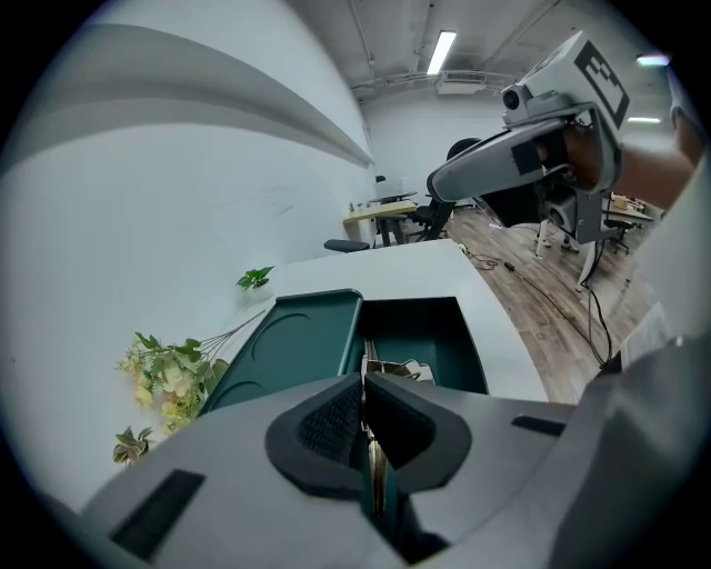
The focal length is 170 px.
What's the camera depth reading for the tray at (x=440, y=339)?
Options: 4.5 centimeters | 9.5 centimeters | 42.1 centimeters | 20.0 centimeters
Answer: 20.0 centimeters
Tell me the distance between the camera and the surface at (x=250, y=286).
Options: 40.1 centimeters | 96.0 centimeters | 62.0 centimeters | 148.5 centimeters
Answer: 40.1 centimeters
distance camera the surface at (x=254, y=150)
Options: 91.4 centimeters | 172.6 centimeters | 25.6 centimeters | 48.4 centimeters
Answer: 48.4 centimeters
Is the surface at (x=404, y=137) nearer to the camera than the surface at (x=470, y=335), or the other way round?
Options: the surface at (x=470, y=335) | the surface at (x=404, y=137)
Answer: the surface at (x=470, y=335)
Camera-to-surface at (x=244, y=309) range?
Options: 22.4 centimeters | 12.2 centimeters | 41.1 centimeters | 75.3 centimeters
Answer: 41.1 centimeters
